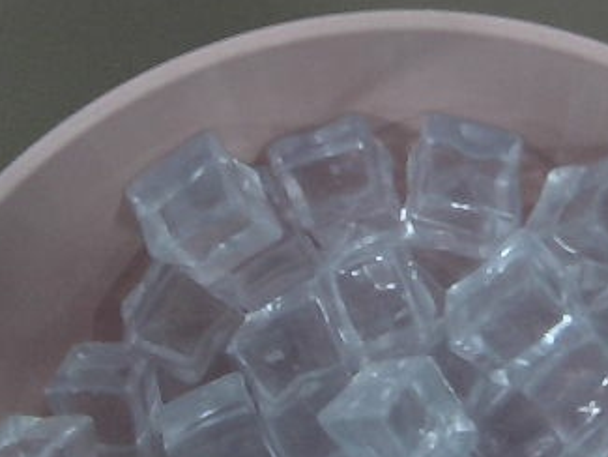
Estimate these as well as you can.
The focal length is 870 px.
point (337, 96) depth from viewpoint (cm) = 17.7
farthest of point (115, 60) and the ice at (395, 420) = point (115, 60)
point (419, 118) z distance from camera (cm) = 18.7
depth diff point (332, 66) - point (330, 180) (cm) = -3.0
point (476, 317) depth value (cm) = 18.4
